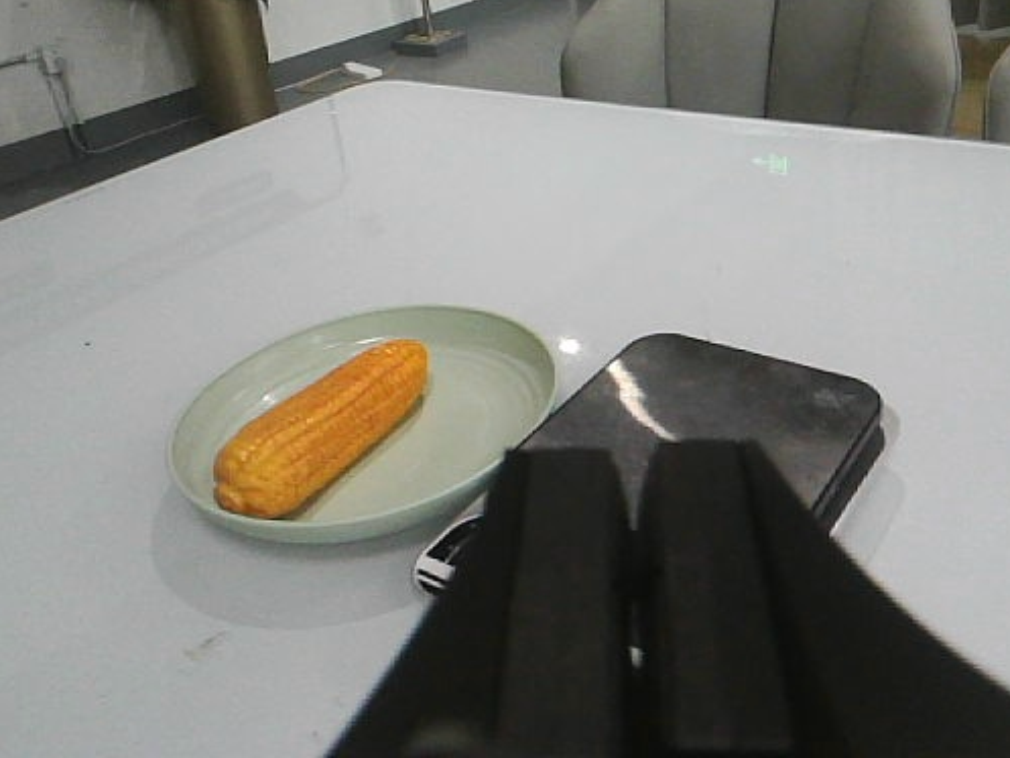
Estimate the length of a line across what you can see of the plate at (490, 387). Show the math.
Physical span ≈ 19.0 cm
Edge pixels: (174, 473), (556, 378)
Apparent span = √((556 - 174)² + (473 - 378)²) = 394 px
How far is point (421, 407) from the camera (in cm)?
54.4
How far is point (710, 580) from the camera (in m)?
0.088
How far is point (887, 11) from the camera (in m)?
1.116
